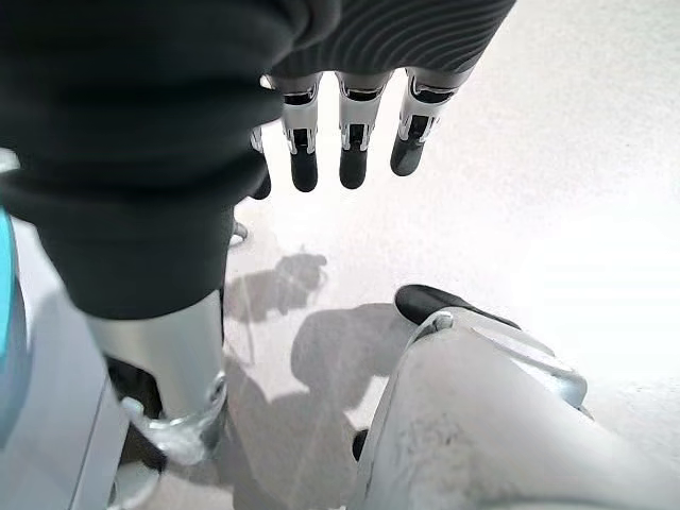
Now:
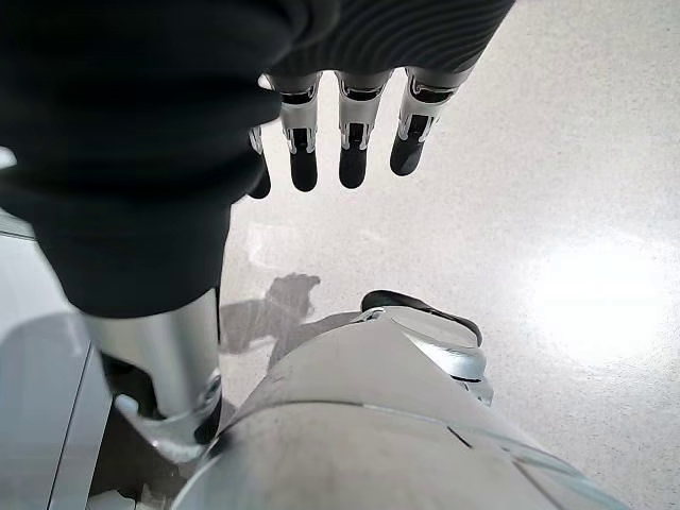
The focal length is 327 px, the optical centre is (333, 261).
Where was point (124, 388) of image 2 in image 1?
on the gripper
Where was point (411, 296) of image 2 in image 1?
[445, 291]
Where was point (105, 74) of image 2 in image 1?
on the gripper
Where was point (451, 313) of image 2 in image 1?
[489, 311]
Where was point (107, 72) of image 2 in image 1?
on the gripper
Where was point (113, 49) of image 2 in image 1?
on the gripper
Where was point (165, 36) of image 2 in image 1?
on the gripper
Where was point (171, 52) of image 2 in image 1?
on the gripper
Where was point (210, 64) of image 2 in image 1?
on the gripper
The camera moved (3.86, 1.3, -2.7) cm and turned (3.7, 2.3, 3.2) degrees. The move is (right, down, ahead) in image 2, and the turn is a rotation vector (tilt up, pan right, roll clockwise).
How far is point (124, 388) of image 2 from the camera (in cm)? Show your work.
Same point in image 1: it moves with the camera, so can't triangulate
Estimated depth ≈ 6.8 cm
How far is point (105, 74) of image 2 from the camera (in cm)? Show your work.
Same point in image 1: it moves with the camera, so can't triangulate
Estimated depth ≈ 4.2 cm
